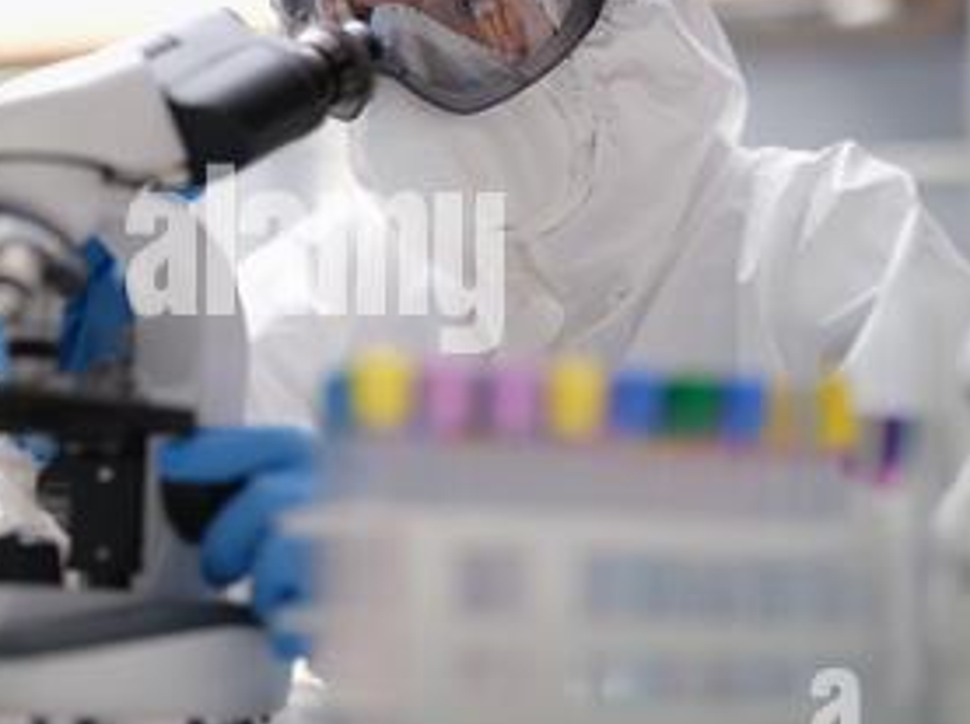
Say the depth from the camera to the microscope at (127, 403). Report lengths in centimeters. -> 125.6 centimeters
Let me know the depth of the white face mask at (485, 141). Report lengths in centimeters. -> 167.5 centimeters
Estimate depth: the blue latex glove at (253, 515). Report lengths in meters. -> 1.271 meters
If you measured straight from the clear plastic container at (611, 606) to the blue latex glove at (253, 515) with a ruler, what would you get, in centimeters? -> 22.7 centimeters
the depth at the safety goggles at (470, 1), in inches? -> 62.1 inches
